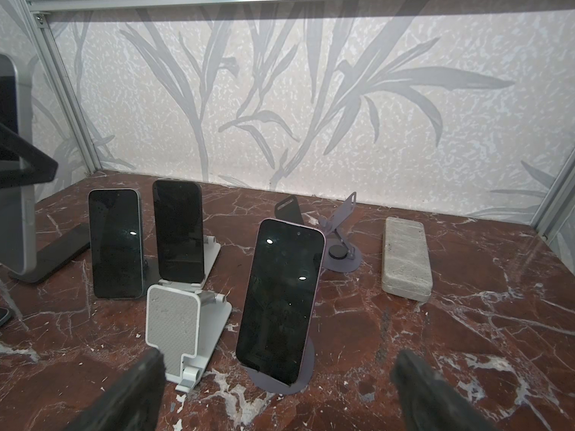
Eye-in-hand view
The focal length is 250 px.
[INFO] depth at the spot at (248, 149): 668 mm
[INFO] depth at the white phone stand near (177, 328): 272 mm
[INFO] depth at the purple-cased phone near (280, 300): 256 mm
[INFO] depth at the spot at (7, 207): 183 mm
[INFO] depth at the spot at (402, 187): 623 mm
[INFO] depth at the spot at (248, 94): 600 mm
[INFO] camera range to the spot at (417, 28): 477 mm
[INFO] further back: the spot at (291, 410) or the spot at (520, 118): the spot at (520, 118)
